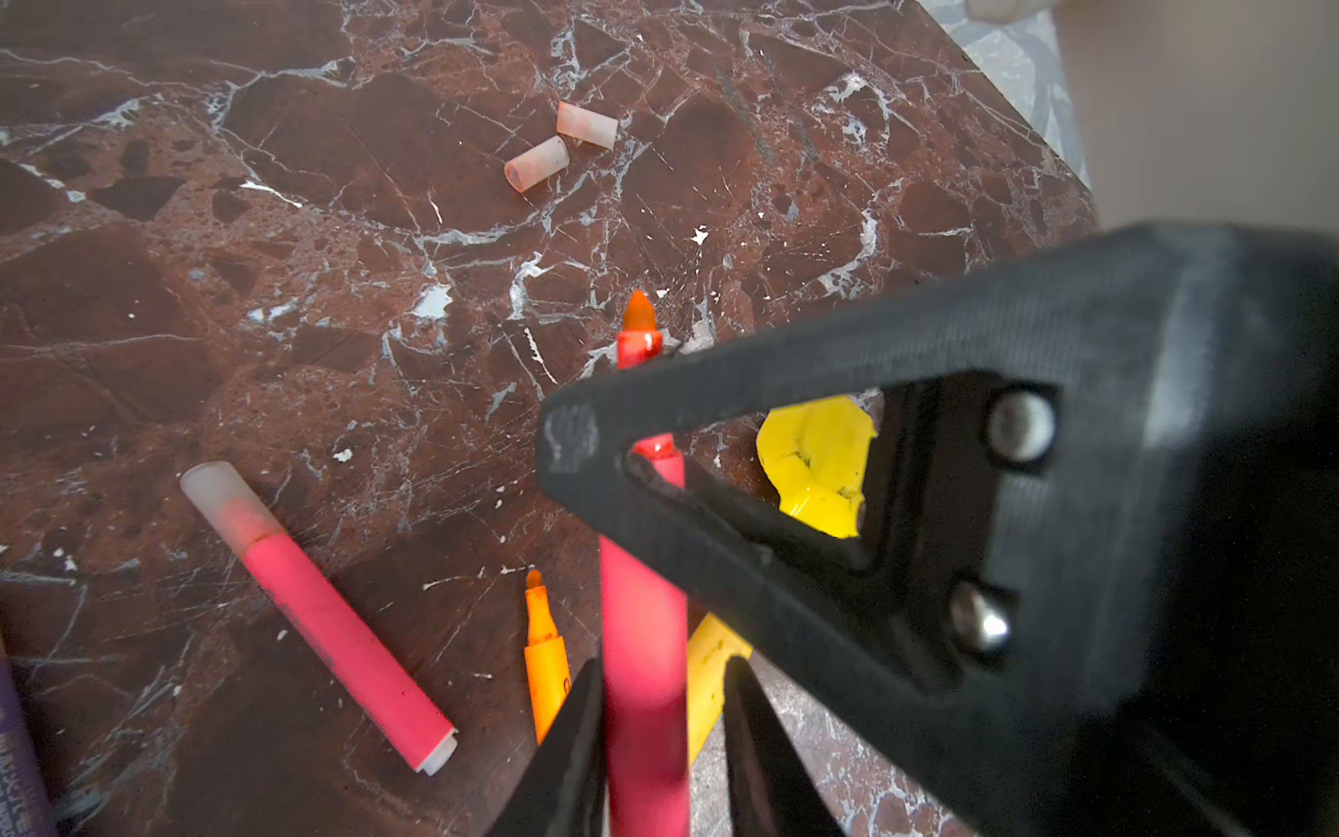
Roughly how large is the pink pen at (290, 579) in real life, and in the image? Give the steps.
Real size ≈ 13.4 cm
Edge pixels: (194, 467), (445, 761)
Size in the image = √((445 − 194)² + (761 − 467)²) = 387 px
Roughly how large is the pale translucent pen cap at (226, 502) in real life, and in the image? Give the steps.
Real size ≈ 3.5 cm
Edge pixels: (197, 466), (258, 540)
Size in the image = √((258 − 197)² + (540 − 466)²) = 96 px
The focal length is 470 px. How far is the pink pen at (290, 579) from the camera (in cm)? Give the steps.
Distance = focal length × real size ÷ size in the image = 470 × 13.4 ÷ 387 = 16.3 cm
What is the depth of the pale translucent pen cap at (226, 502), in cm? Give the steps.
Distance = focal length × real size ÷ size in the image = 470 × 3.5 ÷ 96 = 17.1 cm
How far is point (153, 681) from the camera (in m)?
0.158
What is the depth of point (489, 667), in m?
0.185
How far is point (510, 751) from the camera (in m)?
0.177
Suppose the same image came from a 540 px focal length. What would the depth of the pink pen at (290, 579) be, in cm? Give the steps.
Distance = focal length × real size ÷ size in the image = 540 × 13.4 ÷ 387 = 18.7 cm
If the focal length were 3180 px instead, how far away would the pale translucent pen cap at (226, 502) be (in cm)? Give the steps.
Distance = focal length × real size ÷ size in the image = 3180 × 3.5 ÷ 96 = 115.9 cm
